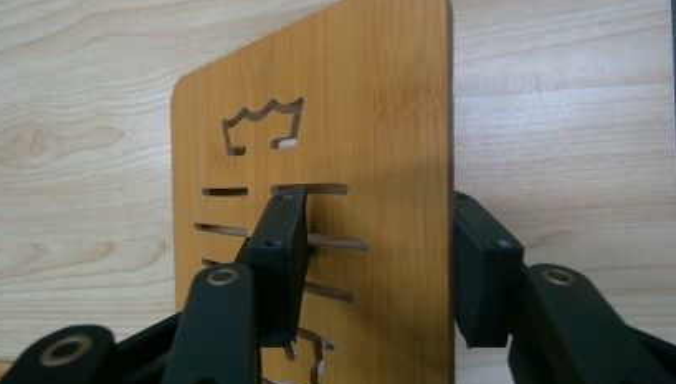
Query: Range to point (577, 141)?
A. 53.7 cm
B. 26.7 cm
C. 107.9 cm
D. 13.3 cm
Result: D. 13.3 cm
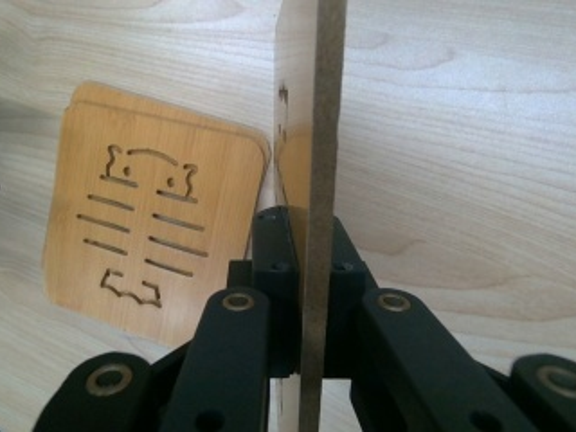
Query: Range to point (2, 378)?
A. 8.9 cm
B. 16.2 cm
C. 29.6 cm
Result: C. 29.6 cm
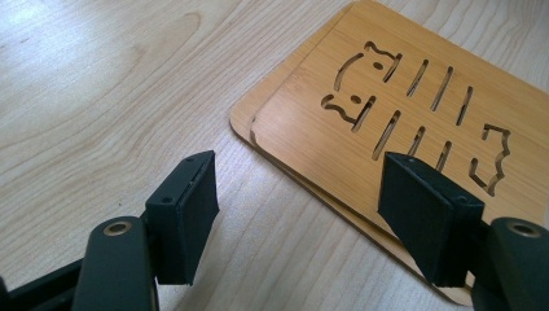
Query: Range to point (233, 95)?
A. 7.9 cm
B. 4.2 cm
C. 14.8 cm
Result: C. 14.8 cm
